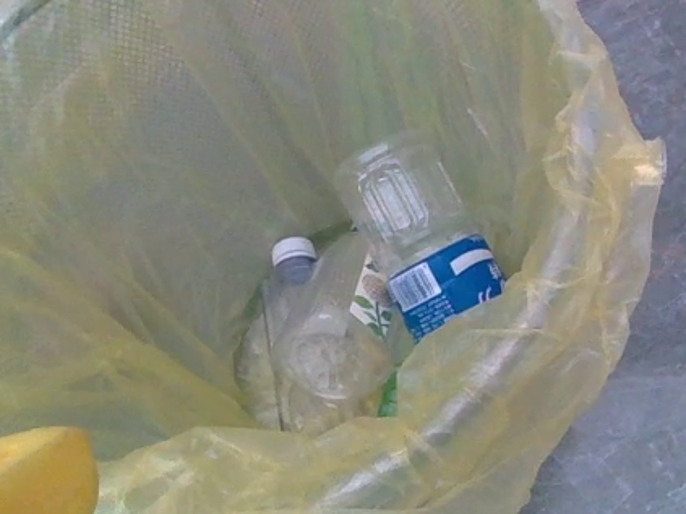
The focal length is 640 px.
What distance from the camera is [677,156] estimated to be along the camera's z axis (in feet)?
1.517

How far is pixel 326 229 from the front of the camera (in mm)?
487

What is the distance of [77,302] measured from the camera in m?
0.321

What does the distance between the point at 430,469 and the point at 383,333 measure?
0.198 metres

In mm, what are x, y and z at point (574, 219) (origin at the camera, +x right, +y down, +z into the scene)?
(65, -10, 173)

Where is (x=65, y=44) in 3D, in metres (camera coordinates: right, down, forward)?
(-0.128, -0.099, 0.302)

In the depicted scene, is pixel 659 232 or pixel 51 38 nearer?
pixel 51 38

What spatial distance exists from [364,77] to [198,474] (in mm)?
222

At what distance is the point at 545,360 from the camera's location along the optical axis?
0.551 ft

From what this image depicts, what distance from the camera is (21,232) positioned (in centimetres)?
30.8

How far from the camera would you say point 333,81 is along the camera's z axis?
34.8 cm

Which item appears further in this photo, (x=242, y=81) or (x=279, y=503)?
(x=242, y=81)

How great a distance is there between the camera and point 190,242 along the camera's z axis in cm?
41.0

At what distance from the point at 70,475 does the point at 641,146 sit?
160 millimetres

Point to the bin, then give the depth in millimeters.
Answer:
(127, 80), 328 millimeters

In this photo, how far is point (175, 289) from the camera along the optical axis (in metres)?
0.405

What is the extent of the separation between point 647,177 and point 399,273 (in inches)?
7.46

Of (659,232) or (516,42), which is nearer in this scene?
(516,42)
